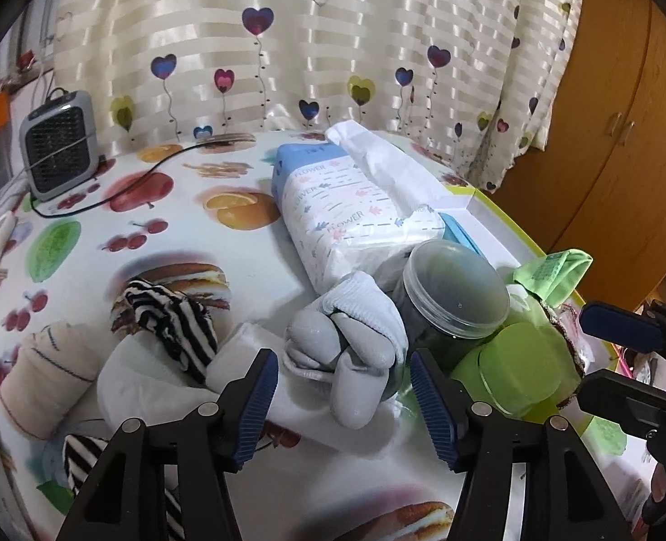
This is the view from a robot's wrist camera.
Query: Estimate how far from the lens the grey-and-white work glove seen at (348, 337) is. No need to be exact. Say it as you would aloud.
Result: Four inches
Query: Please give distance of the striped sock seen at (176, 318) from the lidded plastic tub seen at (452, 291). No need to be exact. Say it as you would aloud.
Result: Six inches
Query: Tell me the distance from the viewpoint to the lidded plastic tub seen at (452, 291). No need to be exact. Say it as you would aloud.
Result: Six inches
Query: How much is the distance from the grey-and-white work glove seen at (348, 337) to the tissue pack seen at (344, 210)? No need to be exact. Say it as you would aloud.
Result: Three inches
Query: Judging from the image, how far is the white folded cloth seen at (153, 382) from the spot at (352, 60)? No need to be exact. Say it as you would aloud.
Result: Twenty-six inches
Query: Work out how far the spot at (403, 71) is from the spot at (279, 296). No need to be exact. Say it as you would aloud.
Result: Twenty-three inches
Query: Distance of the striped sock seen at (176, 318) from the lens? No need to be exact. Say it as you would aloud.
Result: Five inches
